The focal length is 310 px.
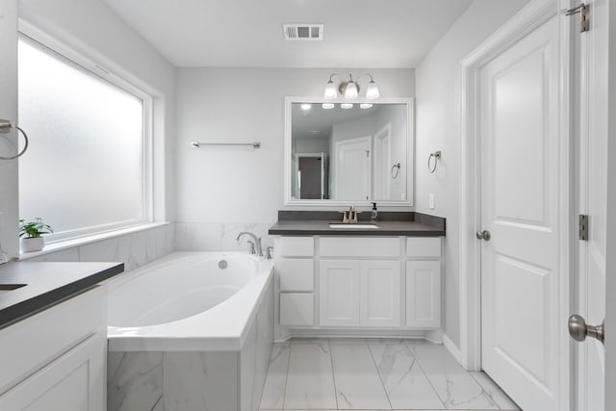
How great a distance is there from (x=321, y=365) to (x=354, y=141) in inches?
75.8

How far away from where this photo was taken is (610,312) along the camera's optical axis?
18.9 inches

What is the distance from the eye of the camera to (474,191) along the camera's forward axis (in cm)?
196

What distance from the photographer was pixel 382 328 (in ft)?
7.79

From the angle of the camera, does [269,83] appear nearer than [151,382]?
No

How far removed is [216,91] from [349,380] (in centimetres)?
260

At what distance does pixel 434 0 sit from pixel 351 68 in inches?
40.6

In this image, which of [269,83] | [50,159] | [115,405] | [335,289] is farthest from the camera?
[269,83]

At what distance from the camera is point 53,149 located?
1747 millimetres

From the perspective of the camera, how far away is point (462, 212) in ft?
6.59

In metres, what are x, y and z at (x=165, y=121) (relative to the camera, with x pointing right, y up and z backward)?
(-1.26, 0.74, -2.73)

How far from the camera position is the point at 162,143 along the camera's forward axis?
2725 mm

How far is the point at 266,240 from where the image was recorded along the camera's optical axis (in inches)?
116

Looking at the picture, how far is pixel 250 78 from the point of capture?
2904 millimetres

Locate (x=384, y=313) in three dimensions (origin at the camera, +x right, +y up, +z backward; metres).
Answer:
(0.58, -0.82, -2.36)

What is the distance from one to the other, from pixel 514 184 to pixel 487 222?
0.33 metres

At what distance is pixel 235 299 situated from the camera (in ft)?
5.40

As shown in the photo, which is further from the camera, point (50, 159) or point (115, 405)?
point (50, 159)

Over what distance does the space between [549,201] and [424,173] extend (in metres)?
1.32

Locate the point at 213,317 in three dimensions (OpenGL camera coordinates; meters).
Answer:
(-0.43, -0.50, -1.40)

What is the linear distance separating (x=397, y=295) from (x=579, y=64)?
68.2 inches

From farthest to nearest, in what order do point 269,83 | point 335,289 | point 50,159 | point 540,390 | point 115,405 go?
point 269,83
point 335,289
point 50,159
point 540,390
point 115,405

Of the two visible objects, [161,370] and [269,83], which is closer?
[161,370]
